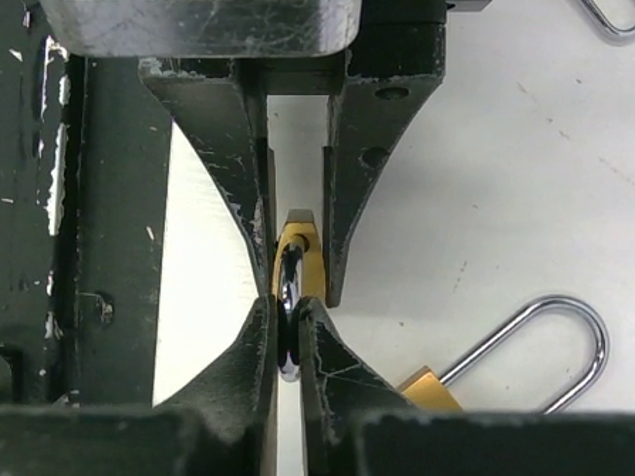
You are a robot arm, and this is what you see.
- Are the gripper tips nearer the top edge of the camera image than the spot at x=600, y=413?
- Yes.
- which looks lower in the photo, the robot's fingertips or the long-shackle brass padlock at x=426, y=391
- The long-shackle brass padlock at x=426, y=391.
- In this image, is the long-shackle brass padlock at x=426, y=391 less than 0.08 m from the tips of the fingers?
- No.
